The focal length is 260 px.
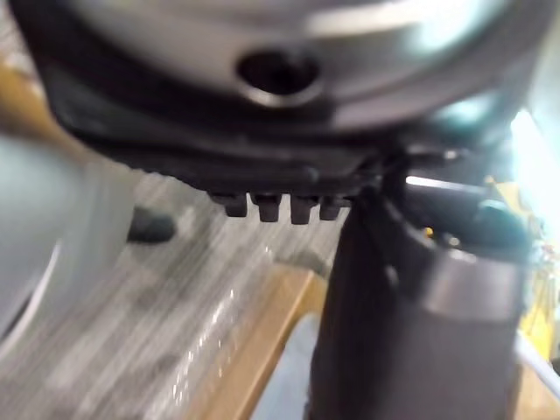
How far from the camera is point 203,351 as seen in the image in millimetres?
611

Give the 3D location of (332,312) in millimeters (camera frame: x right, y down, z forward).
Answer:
(11, 25, 73)

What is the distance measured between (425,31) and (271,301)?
0.573m

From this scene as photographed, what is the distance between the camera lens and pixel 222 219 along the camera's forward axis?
0.622 m

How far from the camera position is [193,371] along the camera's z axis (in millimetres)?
603

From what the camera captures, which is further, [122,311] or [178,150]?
[122,311]

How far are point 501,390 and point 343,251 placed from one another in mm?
43

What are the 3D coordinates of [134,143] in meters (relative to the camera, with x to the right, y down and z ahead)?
(-0.032, -0.016, 0.054)

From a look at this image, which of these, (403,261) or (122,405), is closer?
(403,261)

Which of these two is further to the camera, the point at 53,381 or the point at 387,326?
the point at 53,381

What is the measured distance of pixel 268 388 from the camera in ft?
1.486

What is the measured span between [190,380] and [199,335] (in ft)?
0.328

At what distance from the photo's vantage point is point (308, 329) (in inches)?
17.98

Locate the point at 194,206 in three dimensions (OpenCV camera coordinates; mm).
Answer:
(-217, -36, 591)

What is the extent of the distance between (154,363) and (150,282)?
0.178 m

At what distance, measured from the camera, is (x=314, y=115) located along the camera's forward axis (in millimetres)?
47

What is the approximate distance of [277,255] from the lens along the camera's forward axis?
0.665m

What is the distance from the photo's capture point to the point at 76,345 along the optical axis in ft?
1.641

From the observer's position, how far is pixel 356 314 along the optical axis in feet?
0.201

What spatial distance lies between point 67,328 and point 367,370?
2.103 ft

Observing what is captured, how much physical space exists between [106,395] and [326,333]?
0.673 metres
